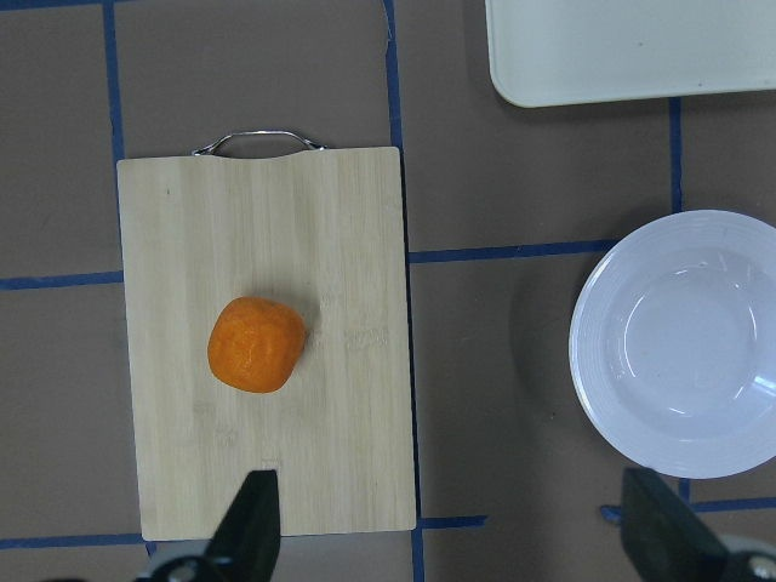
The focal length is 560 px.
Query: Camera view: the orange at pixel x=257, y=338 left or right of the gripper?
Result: Left for the orange at pixel x=257, y=338.
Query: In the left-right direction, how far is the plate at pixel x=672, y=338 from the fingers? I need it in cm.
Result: 23.3 cm to the right or so.
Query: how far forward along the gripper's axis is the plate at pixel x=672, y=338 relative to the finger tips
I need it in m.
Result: 0.338 m in the pointing direction.
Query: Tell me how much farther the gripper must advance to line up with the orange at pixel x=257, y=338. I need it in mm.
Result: Approx. 277 mm.
